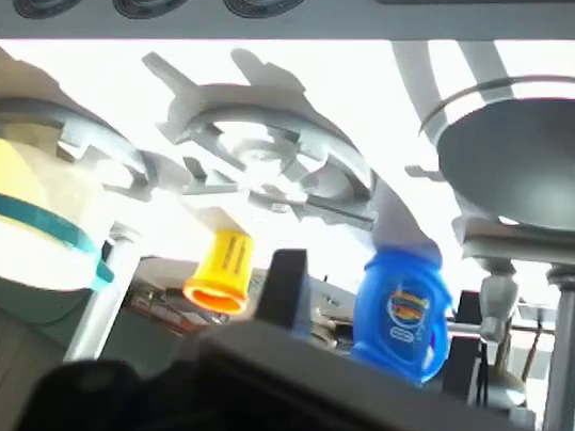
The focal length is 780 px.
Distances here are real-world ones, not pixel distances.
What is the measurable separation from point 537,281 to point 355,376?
0.470m

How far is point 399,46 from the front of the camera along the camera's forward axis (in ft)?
1.256

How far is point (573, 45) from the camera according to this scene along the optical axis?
34.4cm

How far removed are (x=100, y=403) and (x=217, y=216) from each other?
0.528 m

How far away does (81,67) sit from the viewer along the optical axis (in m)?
0.484

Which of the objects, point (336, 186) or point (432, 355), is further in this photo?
point (432, 355)

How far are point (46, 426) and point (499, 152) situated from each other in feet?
1.227

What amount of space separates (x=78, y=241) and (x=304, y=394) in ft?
1.531

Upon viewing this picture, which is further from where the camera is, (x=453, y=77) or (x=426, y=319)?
(x=426, y=319)

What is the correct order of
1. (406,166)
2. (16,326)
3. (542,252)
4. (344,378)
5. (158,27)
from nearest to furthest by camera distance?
(344,378), (158,27), (406,166), (542,252), (16,326)

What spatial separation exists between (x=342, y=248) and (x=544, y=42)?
0.919 feet

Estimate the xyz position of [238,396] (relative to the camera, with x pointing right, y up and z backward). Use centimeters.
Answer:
(-0.6, -2.4, -10.7)

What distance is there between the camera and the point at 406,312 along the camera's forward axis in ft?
1.878

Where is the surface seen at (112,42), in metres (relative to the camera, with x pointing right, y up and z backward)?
(-0.098, 0.099, -0.453)

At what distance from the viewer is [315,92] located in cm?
43.7

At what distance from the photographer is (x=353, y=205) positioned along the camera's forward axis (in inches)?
20.36

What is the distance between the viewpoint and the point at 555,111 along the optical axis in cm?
38.9

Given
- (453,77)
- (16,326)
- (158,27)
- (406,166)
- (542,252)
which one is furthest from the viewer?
(16,326)

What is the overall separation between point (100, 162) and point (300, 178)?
14.3 cm

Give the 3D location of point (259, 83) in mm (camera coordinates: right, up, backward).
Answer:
(-15, 75, -445)

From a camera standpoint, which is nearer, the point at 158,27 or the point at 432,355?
the point at 158,27

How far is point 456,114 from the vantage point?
41.6 centimetres

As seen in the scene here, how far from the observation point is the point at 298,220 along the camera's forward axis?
1.851ft
